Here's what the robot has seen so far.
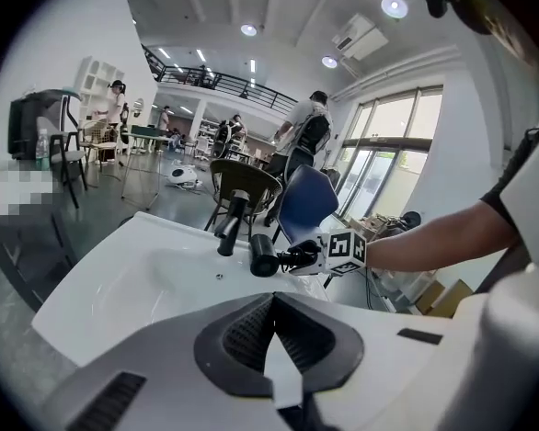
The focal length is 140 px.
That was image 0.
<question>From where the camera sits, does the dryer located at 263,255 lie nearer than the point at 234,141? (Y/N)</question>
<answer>Y</answer>
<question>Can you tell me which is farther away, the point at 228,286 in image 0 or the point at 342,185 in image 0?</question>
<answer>point at 342,185 in image 0</answer>
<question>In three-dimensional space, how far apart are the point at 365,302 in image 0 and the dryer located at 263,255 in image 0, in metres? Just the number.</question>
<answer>1.44</answer>
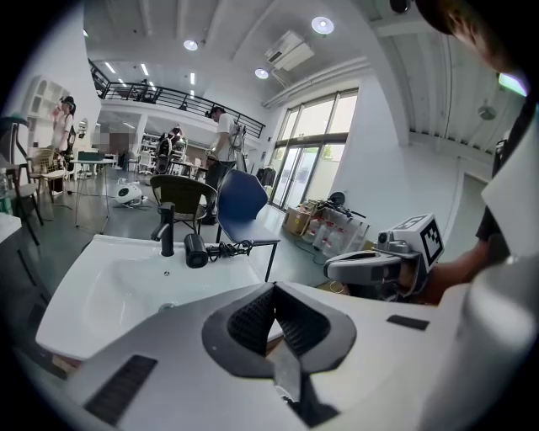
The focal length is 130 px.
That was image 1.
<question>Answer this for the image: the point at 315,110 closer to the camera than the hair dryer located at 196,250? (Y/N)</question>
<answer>N</answer>
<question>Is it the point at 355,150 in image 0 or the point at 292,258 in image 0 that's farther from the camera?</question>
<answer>point at 355,150 in image 0</answer>
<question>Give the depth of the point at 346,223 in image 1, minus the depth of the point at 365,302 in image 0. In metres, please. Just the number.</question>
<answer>0.85</answer>
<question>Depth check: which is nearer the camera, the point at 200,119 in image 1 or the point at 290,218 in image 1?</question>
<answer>point at 290,218 in image 1</answer>
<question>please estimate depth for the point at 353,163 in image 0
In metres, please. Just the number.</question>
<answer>3.87</answer>
